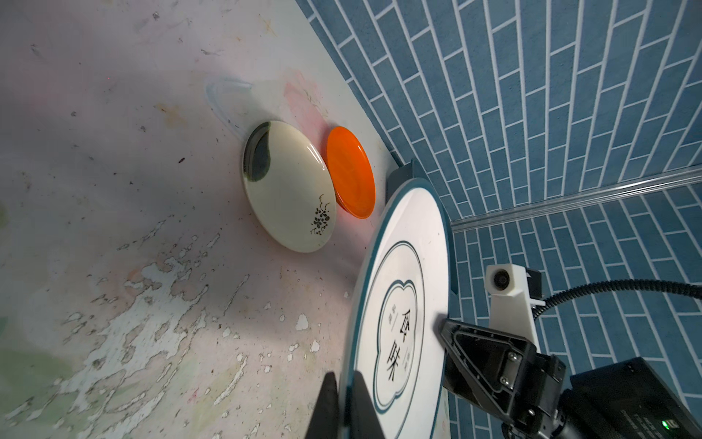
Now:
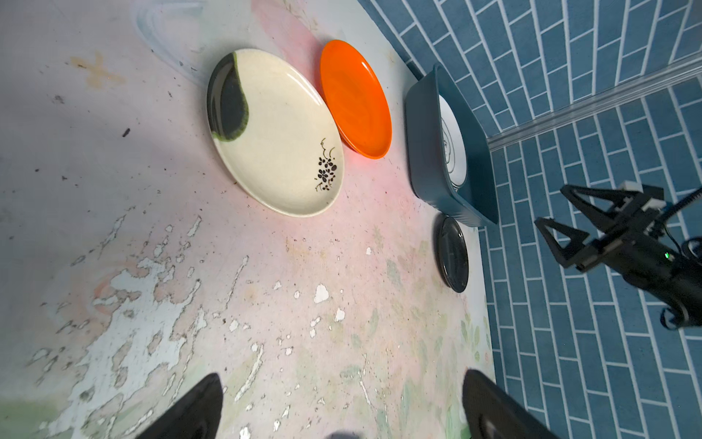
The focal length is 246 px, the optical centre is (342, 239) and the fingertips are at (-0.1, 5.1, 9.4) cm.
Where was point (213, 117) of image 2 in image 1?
[247, 162]
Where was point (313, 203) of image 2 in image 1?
[307, 243]
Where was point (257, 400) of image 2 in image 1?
[232, 410]
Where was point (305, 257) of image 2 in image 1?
[293, 287]
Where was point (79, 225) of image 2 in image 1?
[131, 219]
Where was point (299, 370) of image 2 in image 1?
[273, 390]
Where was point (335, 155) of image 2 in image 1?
[329, 209]
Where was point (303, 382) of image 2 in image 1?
[275, 403]
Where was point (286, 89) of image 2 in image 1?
[301, 153]
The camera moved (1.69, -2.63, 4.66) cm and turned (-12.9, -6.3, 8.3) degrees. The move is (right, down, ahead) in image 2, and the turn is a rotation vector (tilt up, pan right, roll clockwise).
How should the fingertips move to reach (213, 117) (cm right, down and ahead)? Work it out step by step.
In image 1: (247, 162)
Lens distortion: small
Without the rotation = (247, 162) rotated by (12.9, 6.3, -8.3) degrees = (255, 114)
Shift in x = 255 - 213 = 42 px
Pixels from centre = 255 - 342 = -87 px
Depth = (focal length * move right - pixels from centre * move ahead) / shift = (246 * 1.69 - (-87) * 4.66) / 42 = (415.74 - (-405.42)) / 42 = 821.16 / 42 = 19.6 cm
Right of the camera ~ -10.3 cm
Down from the camera ~ -9.1 cm
Offset = (right, down, depth) - fingertips = (-10.3, -9.1, 19.6) - (-0.1, 5.1, 9.4) = (-10.2, -14.2, 10.2) cm
Is that point where the fingertips would close? no
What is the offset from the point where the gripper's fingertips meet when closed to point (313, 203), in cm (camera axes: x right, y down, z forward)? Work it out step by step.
In image 1: (307, 243)
Lens distortion: small
Without the rotation = (307, 243) rotated by (12.9, 6.3, -8.3) degrees = (331, 190)
Shift in x = 331 - 313 = 18 px
Pixels from centre = 331 - 342 = -11 px
Depth = (focal length * move right - pixels from centre * move ahead) / shift = (246 * 1.69 - (-11) * 4.66) / 18 = (415.74 - (-51.26)) / 18 = 467 / 18 = 25.9 cm
Right of the camera ~ -3.1 cm
Down from the camera ~ -3.5 cm
Offset = (right, down, depth) - fingertips = (-3.1, -3.5, 25.9) - (-0.1, 5.1, 9.4) = (-3.0, -8.6, 16.5) cm
Is that point where the fingertips would close? no
